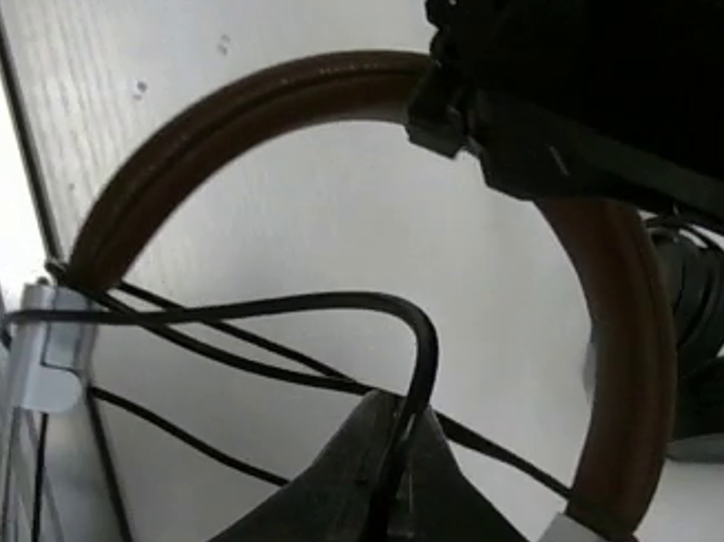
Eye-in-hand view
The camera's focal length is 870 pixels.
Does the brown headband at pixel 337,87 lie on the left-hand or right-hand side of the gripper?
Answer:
left
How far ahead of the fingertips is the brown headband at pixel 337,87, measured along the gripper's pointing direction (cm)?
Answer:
7.9
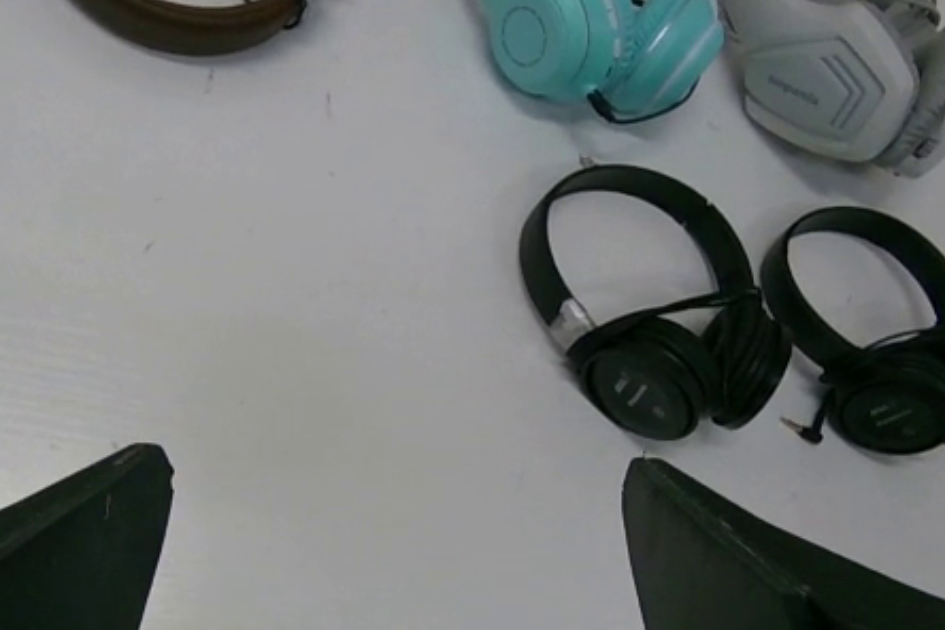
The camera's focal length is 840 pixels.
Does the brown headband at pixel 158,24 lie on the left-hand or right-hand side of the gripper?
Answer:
left
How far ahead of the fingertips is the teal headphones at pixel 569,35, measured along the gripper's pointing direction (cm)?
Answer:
35.2
